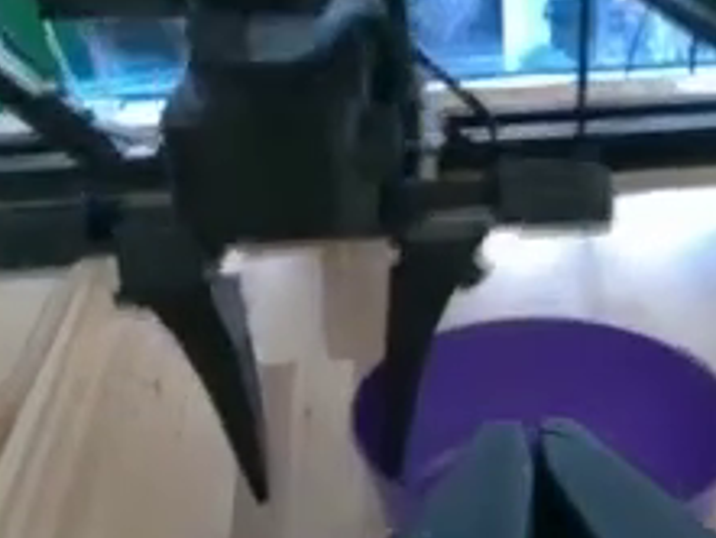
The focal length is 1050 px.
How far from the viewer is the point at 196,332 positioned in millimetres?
314

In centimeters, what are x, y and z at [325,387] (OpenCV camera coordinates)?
(-1.2, 4.9, 43.4)

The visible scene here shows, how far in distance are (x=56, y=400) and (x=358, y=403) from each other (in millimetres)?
164

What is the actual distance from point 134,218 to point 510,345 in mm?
148

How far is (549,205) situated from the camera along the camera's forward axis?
0.296 meters

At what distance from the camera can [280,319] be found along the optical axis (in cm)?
49.2

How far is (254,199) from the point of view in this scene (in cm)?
26.0

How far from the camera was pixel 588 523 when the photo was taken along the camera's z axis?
0.254 ft

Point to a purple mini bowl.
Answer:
(565, 413)

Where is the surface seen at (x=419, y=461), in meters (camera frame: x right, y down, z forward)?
(0.022, 0.067, 0.362)

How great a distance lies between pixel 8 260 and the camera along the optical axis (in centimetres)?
30.6

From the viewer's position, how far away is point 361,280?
0.522 meters

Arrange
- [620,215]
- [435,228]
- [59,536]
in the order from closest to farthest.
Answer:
1. [435,228]
2. [59,536]
3. [620,215]

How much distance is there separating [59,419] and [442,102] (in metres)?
0.354

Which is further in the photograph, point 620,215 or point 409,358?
point 620,215

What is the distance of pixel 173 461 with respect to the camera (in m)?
0.393

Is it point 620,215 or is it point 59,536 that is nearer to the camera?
point 59,536

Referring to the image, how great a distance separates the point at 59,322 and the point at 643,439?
0.278 metres
